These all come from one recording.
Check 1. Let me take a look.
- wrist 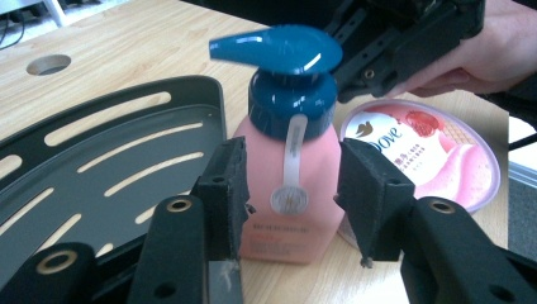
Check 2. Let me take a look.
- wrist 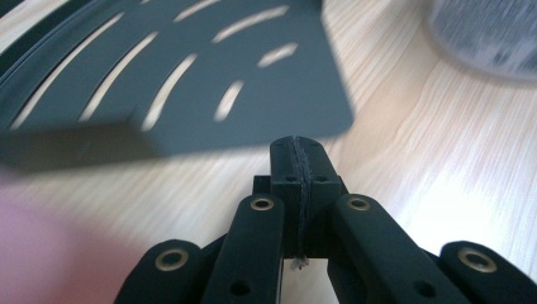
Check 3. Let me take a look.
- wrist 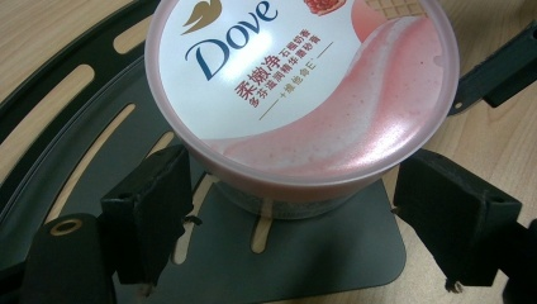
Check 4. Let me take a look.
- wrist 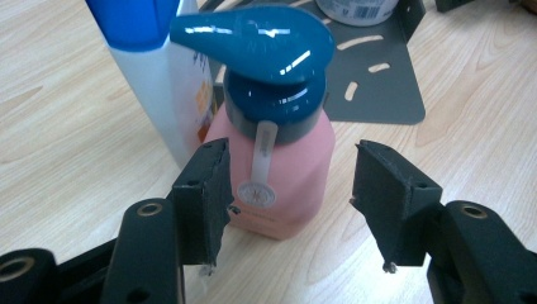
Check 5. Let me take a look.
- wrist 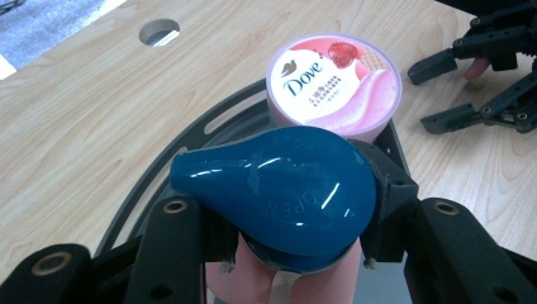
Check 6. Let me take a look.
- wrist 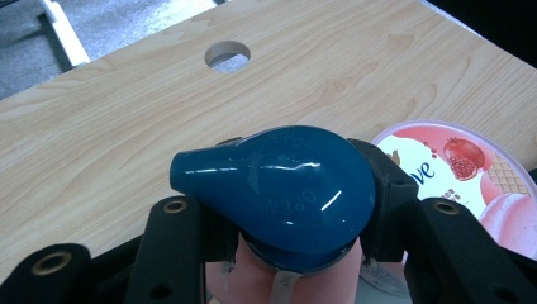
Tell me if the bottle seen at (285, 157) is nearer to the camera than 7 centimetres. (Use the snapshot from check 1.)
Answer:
No.
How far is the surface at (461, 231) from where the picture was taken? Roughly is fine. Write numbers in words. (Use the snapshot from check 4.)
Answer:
Six centimetres.
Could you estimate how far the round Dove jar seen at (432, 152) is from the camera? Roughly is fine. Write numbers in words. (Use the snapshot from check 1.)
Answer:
Seventeen centimetres.
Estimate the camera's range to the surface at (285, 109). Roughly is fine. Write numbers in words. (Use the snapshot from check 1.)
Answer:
Twelve centimetres.
